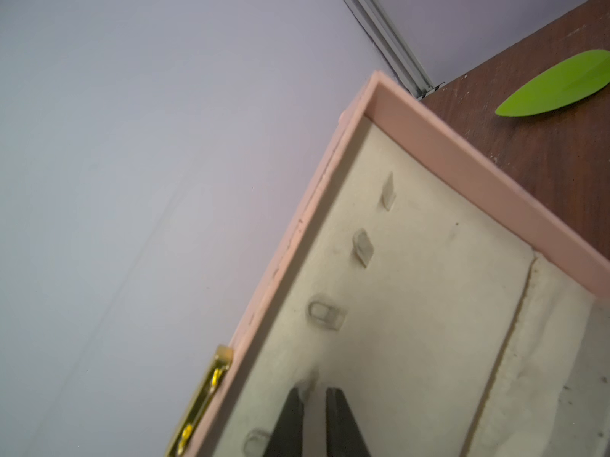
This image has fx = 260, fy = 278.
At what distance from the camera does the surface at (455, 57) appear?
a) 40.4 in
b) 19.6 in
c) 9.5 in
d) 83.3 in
b)
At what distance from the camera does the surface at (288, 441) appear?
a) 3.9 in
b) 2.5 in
b)
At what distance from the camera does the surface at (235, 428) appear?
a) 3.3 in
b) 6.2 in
a)
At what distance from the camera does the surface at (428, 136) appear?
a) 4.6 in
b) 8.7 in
a)
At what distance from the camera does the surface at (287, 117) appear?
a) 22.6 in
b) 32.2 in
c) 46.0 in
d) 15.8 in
d)
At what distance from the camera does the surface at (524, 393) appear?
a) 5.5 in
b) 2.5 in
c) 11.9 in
a)
